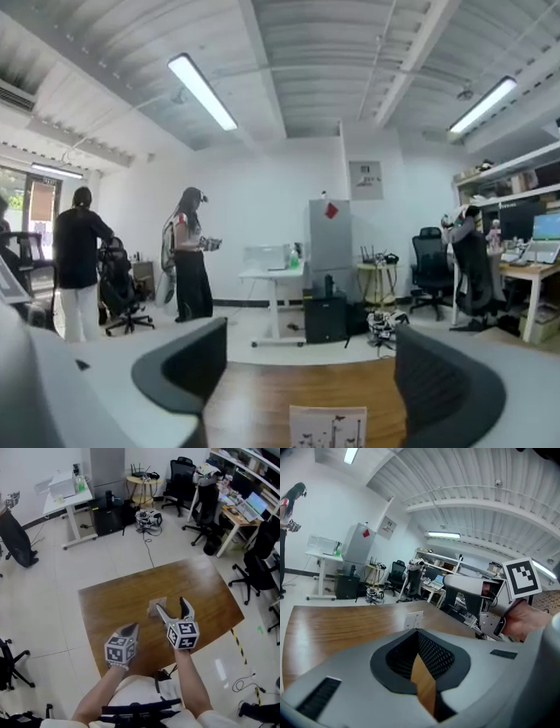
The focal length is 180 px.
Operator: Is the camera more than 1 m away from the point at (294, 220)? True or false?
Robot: True.
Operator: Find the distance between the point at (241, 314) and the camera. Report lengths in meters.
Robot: 2.48 m.
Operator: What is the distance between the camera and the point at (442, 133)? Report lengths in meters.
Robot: 2.44 m.
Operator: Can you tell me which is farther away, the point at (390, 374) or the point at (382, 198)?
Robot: The point at (382, 198).
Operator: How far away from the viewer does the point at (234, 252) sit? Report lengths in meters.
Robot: 2.82 m.
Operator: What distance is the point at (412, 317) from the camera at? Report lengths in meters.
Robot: 1.67 m.
